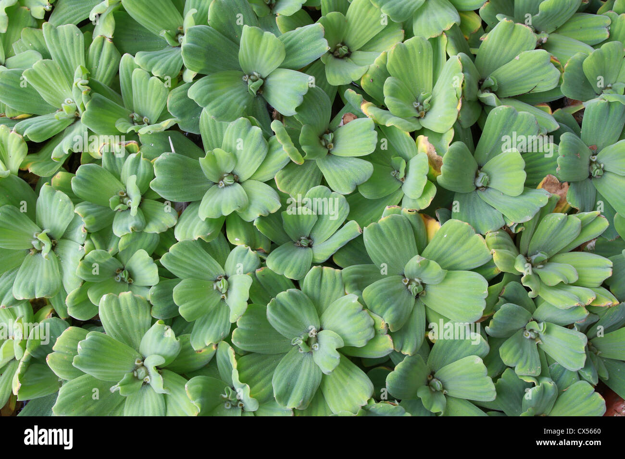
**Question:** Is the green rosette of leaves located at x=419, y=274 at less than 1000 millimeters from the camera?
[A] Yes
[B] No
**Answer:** [A]

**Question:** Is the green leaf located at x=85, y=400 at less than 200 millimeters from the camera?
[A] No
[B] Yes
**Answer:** [A]

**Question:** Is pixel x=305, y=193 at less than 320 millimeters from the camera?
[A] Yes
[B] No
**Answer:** [B]

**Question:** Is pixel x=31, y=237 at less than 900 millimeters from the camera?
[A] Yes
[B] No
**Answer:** [A]

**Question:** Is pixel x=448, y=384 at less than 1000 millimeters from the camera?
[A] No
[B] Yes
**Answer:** [B]

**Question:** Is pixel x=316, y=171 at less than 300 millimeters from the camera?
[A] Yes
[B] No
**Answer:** [B]

